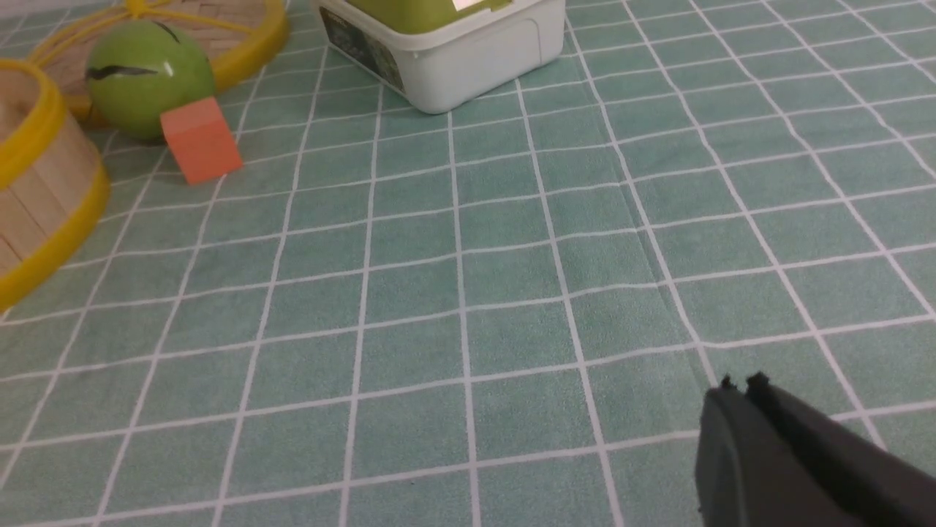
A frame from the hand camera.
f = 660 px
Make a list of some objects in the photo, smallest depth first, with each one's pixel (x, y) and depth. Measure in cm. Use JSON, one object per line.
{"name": "yellow round basket", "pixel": [54, 184], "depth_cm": 37.3}
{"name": "orange block", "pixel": [198, 135], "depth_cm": 40.4}
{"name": "green ball", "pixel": [139, 71], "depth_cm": 41.5}
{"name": "yellow round basket", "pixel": [239, 37], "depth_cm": 53.2}

